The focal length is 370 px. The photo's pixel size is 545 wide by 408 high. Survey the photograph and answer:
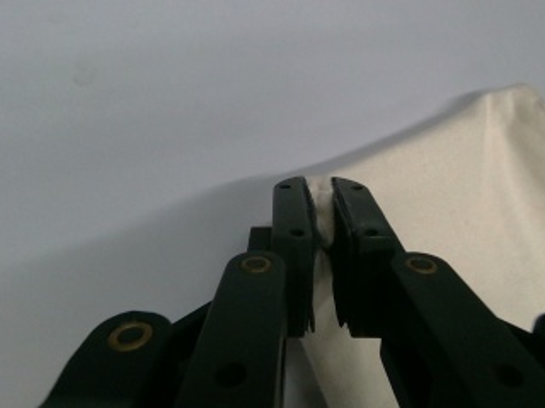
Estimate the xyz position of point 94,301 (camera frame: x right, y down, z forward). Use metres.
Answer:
(-0.046, 0.025, 0.097)

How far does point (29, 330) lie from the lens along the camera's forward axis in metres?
0.092

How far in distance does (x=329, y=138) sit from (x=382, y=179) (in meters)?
0.023

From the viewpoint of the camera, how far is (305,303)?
0.082 m

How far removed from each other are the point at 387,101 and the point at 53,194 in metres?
0.117

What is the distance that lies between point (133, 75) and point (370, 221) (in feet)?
0.276

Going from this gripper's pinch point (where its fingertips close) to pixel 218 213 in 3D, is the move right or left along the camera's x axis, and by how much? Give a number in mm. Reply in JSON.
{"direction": "left", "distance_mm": 32}

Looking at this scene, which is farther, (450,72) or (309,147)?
(450,72)

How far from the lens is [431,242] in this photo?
13.2 centimetres

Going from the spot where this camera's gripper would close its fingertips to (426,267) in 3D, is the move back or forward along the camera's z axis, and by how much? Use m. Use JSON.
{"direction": "back", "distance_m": 0.036}

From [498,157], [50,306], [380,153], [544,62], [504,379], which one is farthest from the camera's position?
[544,62]

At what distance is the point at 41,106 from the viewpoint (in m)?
0.106

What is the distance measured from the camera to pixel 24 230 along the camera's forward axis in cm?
9.7

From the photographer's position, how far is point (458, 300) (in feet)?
0.204

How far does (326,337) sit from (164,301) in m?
0.045

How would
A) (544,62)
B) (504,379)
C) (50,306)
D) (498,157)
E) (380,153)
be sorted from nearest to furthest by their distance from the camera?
1. (504,379)
2. (50,306)
3. (380,153)
4. (498,157)
5. (544,62)

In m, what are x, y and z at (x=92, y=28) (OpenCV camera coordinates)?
(-0.055, -0.054, 0.115)

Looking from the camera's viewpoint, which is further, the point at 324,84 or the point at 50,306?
the point at 324,84

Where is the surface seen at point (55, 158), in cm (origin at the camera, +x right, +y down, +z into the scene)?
(-5.9, -1.2, 10.3)

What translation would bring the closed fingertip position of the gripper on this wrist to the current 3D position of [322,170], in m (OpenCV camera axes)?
(0.001, -0.013, 0.013)

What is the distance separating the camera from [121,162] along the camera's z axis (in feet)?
0.354

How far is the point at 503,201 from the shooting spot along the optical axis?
14.2cm

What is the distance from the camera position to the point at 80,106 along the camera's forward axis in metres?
0.109

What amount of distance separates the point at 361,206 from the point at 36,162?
8.7cm

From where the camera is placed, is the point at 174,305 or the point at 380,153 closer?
the point at 174,305

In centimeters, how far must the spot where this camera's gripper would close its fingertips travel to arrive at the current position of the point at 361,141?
3.5

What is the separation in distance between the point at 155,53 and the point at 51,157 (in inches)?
1.77
